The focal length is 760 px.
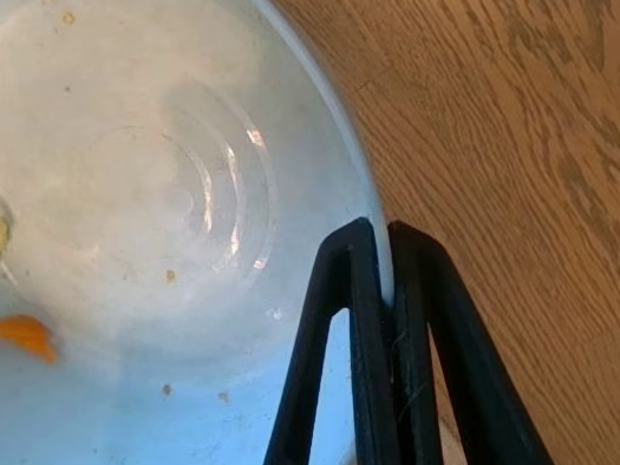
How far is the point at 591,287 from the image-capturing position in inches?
25.75

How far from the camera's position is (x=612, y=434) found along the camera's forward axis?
70.8 centimetres

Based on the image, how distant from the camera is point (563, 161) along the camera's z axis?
0.615 metres

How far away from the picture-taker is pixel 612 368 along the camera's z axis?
682 millimetres

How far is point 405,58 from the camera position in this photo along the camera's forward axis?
1.944 ft

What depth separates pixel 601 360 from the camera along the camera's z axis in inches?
26.75

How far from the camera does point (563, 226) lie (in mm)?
635

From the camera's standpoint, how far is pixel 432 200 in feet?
2.074
